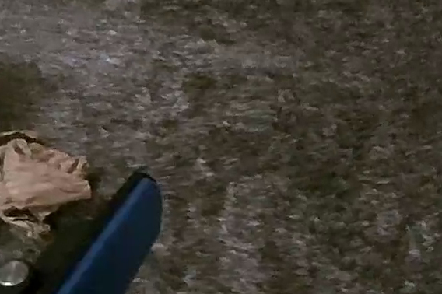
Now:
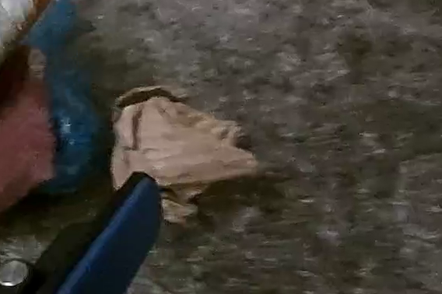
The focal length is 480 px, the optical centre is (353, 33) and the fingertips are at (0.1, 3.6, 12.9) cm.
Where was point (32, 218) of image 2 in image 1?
out of view
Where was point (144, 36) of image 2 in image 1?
[28, 90]
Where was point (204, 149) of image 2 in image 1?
[47, 179]
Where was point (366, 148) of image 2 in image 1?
[197, 173]
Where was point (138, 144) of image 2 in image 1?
[2, 176]
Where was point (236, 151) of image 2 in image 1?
[75, 179]
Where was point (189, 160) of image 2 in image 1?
[36, 187]
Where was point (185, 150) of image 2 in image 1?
[32, 180]
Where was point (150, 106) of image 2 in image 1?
[10, 146]
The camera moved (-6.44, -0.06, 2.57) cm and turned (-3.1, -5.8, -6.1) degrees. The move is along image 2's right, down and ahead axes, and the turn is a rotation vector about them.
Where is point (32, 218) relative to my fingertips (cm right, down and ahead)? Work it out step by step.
Same point in image 1: out of view, so can't triangulate
Depth ~ 14.7 cm
Right of the camera ~ -12.6 cm
Down from the camera ~ 7.3 cm
Offset = (right, down, depth) - fingertips = (-12.6, 7.3, 14.7) - (0.1, 3.6, 12.9) = (-12.7, 3.7, 1.8) cm
Between the fingers? no
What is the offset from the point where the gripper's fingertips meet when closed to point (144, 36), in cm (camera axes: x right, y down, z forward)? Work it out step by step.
Same point in image 1: (28, 90)
Lens distortion: too large to triangulate
Depth ~ 24.0 cm
Right of the camera ~ -11.2 cm
Down from the camera ~ 0.2 cm
Offset = (right, down, depth) - fingertips = (-11.2, 0.2, 24.0) - (0.1, 3.6, 12.9) = (-11.3, -3.4, 11.1) cm
Between the fingers? no
